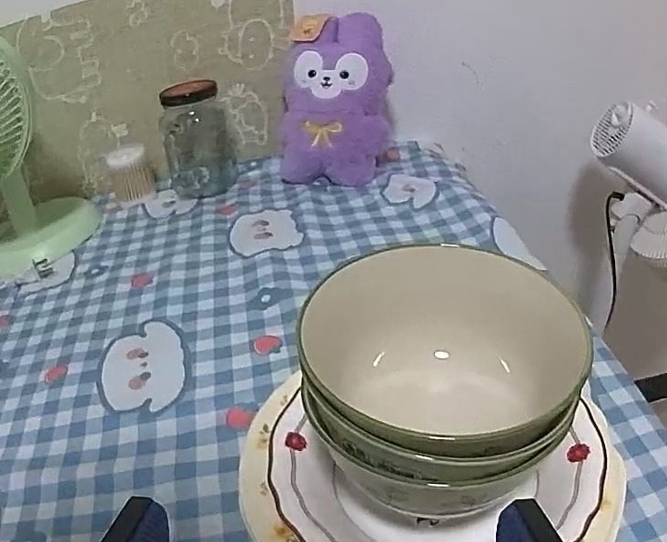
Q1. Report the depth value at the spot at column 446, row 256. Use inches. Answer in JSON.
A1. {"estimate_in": 11.2}

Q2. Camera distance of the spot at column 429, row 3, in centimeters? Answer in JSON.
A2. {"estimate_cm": 70.8}

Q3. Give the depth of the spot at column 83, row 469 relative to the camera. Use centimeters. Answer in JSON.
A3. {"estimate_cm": 34.3}

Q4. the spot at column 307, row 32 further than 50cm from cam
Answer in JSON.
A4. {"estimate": true}

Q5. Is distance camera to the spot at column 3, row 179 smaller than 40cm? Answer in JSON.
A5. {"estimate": false}

